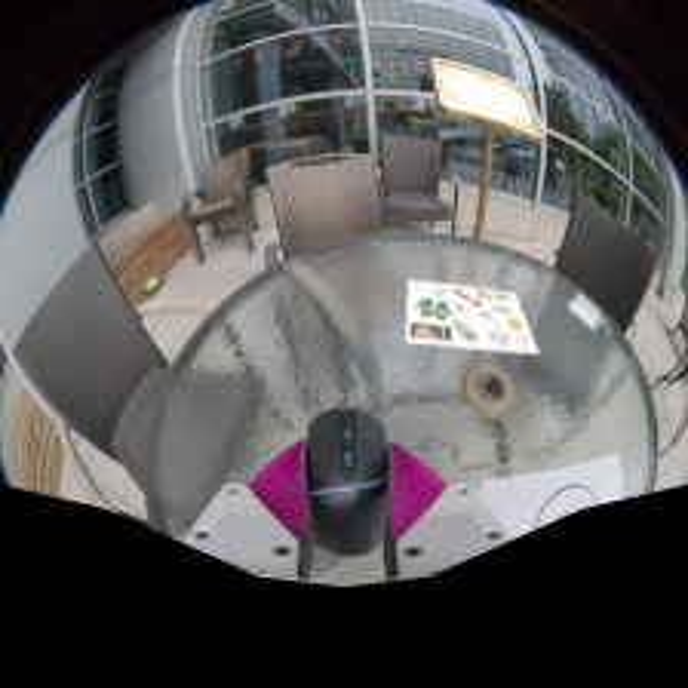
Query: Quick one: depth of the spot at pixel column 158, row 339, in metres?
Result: About 1.594 metres.
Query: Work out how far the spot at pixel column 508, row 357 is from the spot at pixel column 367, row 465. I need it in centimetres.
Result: About 31.3 centimetres.
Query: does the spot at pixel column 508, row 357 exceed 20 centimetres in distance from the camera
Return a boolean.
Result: True
